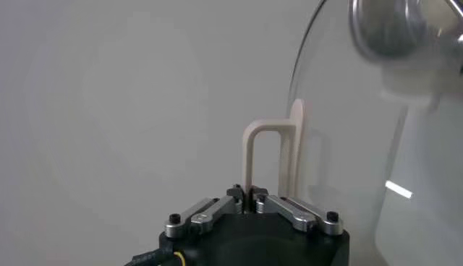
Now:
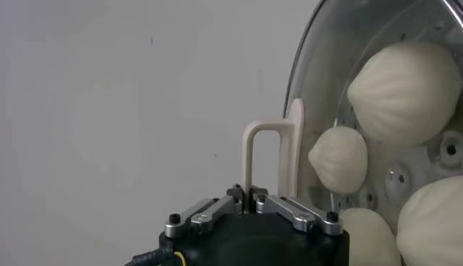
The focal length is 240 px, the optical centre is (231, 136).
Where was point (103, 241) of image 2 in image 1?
[151, 114]
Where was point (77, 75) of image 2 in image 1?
out of view
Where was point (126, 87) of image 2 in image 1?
out of view
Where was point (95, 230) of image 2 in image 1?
[144, 102]
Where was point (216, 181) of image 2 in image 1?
[265, 49]
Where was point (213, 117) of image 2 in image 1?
out of view
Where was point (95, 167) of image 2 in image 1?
[145, 34]
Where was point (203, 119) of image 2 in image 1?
out of view
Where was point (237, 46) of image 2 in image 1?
out of view
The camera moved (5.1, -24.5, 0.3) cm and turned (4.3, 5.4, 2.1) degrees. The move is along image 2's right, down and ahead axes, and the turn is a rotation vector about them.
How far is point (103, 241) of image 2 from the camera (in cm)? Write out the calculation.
Same point in image 1: (151, 114)
Lens distortion: small
With the camera's turn undone = (151, 114) rotated by (-4.3, -5.4, -2.1) degrees = (125, 135)
Parallax in y = 135 - 241 = -106 px
Pixels from centre = 135 - 136 = -1 px
Depth = (focal length · move down - pixels from centre · move ahead) / parallax = (240 · (-24.5) - (-1) · 0.3) / (-106) = (-5880 - (-0.3)) / (-106) = -5879.7 / (-106) = 55.5 cm
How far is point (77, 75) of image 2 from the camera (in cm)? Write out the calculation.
Same point in image 1: out of view, so can't triangulate
Depth ≈ 48.3 cm
